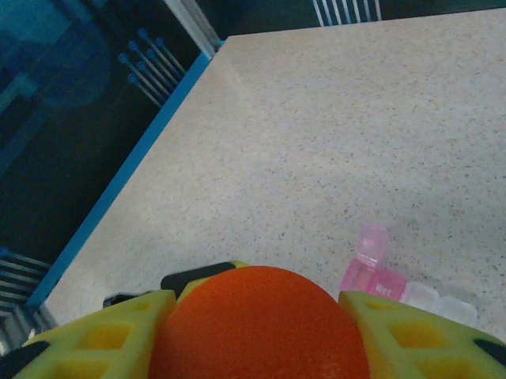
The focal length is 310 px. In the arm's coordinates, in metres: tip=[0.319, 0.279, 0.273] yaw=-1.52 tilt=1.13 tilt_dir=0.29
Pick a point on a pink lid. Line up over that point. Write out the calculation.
Pink lid: pixel (373, 242)
Going straight down, the gripper lands at: (258, 307)
Offset right in the image ≈ 0.019 m
Offset up in the image ≈ 0.111 m
Image right, in the arm's axes = (cos(yaw), sin(yaw)) = (cos(-1.52), sin(-1.52)) = (0.051, -0.999)
Image up, in the arm's axes = (-sin(yaw), cos(yaw)) = (0.999, 0.051)
Move = offset right × image right + offset up × image up = 0.019 × (0.051, -0.999) + 0.111 × (0.999, 0.051) = (0.112, -0.013) m
New position = tip + move = (0.319, 0.279) + (0.112, -0.013) = (0.431, 0.266) m
Distance to move = √(0.112² + (-0.013)²) = 0.113 m
Already lined up (within 0.02 m)? 0.113 ≥ 0.02, so no
